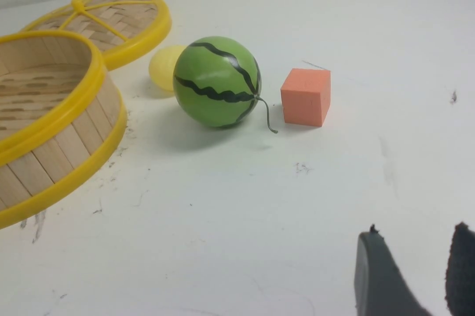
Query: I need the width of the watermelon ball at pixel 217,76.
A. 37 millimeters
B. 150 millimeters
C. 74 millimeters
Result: C
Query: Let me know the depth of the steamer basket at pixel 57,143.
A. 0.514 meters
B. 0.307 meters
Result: B
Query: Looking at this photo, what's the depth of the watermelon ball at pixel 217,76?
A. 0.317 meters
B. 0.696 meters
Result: A
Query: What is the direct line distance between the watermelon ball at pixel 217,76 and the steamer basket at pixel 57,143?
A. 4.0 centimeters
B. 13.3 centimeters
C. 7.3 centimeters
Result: B
